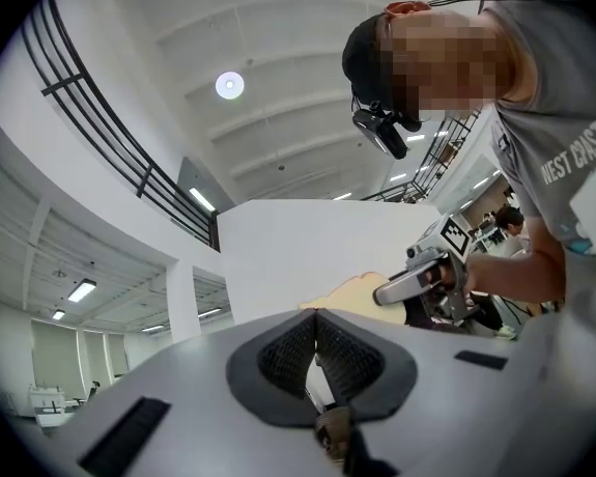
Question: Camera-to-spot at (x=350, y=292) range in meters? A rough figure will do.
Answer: 0.2 m.

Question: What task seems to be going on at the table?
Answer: Handling items with hand-held grippers

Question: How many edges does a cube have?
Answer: A cube has 12 edges.

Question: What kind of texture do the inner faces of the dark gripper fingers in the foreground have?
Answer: They have a bumpy, grid-like texture.

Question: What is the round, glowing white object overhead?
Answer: It is a ceiling light.

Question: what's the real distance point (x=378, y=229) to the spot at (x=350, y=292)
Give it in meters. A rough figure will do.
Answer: 2.6 m.

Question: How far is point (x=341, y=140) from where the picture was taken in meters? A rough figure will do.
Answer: 5.1 m.

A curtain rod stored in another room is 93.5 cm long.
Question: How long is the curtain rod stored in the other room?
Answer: The curtain rod is 93.5 cm long.

